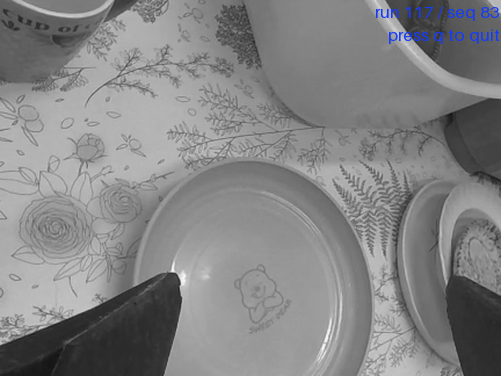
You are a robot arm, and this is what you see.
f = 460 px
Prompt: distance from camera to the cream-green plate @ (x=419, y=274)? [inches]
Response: 18.1

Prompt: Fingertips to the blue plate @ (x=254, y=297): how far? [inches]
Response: 7.7

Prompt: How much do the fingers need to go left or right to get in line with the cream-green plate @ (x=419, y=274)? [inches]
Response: right: 4.1

